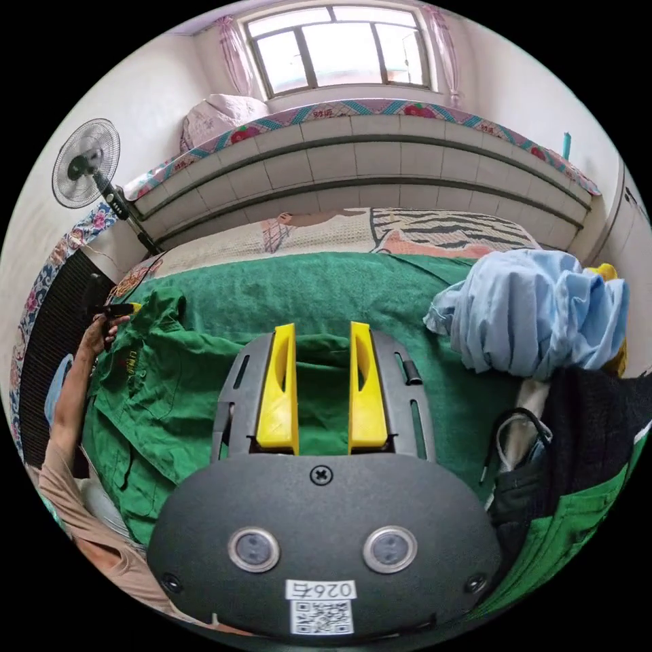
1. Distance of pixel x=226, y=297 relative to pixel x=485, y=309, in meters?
0.500 m or so.
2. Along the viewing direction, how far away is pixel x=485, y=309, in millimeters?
Its depth is about 195 mm.
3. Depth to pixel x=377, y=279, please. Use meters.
That's 0.358 m.
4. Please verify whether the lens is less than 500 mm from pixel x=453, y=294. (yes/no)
Yes
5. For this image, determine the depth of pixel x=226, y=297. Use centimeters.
Its depth is about 41.5 cm.
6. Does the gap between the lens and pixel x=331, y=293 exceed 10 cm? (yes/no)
Yes
